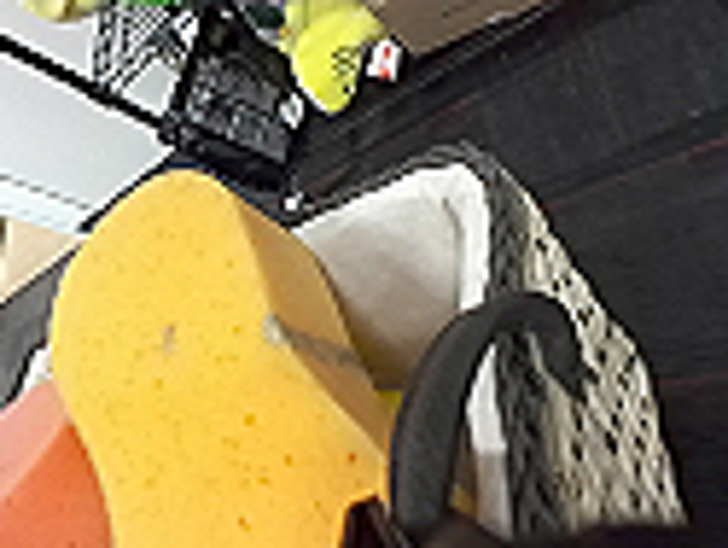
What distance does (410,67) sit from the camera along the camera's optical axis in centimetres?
95.5

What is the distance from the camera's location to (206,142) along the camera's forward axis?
935mm

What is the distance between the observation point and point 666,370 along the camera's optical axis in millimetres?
765

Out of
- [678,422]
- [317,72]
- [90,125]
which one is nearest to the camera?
[678,422]

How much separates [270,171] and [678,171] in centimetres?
68.7

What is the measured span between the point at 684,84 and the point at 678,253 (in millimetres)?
270

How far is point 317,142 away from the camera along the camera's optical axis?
1.018 m

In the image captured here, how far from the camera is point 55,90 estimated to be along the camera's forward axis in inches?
53.37

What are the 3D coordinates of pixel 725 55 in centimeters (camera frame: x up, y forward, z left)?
(32.6, 82.2, -53.4)

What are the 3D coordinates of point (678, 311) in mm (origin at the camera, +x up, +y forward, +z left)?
(-54, 775, -443)

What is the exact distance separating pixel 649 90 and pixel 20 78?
147.4cm

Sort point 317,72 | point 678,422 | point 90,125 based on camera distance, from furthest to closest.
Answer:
1. point 90,125
2. point 317,72
3. point 678,422

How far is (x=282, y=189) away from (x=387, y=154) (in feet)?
0.926

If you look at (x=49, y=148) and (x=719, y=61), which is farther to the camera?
(x=49, y=148)

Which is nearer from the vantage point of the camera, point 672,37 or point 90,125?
point 672,37

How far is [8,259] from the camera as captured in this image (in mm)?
2699

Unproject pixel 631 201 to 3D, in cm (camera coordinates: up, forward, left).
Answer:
(11.4, 84.9, -41.6)

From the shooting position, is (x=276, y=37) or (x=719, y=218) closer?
(x=719, y=218)

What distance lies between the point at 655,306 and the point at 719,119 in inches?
11.34

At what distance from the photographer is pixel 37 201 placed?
1739 mm

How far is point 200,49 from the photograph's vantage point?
2.955 feet

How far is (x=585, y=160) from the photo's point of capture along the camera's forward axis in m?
0.908

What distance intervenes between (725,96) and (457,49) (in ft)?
1.310
